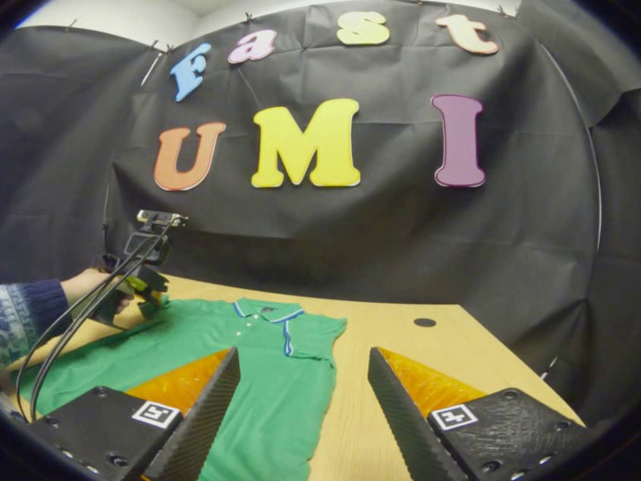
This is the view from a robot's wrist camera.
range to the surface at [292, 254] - 764 millimetres
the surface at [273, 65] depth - 768 millimetres
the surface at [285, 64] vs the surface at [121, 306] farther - the surface at [285, 64]
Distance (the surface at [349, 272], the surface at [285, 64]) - 865 millimetres
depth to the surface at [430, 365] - 373 millimetres
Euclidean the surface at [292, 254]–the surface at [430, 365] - 514 millimetres
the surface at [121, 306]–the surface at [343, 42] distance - 1096 millimetres
